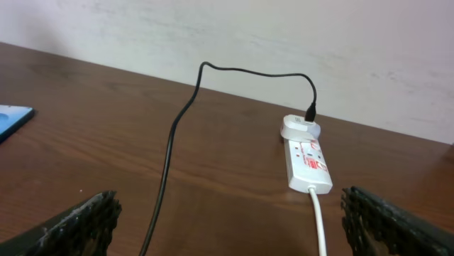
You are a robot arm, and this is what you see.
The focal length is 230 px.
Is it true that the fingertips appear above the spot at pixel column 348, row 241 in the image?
Yes.
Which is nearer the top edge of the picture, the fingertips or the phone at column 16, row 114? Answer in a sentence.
The phone at column 16, row 114 is nearer the top of the picture than the fingertips.
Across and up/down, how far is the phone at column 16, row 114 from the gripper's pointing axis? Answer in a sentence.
The sideways and vertical offset from the gripper's axis to the phone at column 16, row 114 is 339 millimetres left and 64 millimetres down.
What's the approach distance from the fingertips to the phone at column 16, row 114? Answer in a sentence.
Measured along the approach axis, the fingertips are short of the phone at column 16, row 114 by 269 millimetres.
